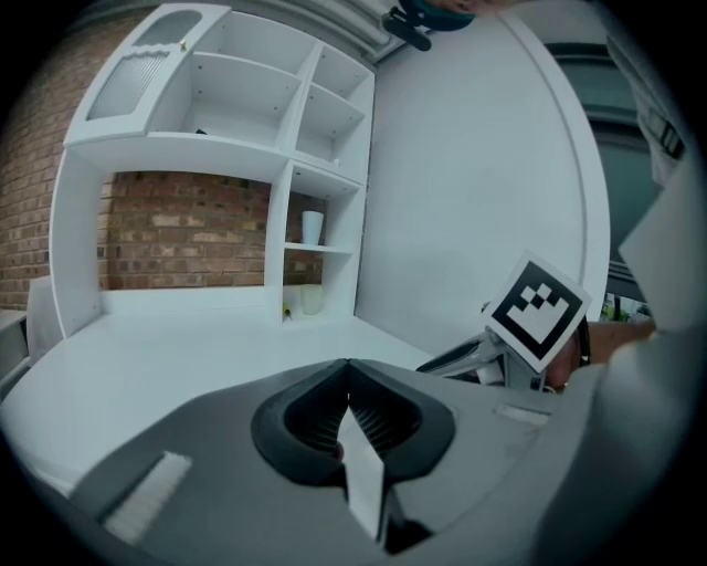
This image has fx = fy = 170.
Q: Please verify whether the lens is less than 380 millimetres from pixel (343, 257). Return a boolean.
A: false
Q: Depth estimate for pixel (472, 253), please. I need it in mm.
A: approx. 615 millimetres
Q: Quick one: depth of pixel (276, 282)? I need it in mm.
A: approx. 468 millimetres
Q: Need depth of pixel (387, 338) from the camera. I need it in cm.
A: approx. 49.7 centimetres
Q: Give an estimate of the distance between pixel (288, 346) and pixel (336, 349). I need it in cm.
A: approx. 12.1 centimetres
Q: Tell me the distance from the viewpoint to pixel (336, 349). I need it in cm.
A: approx. 40.6 centimetres
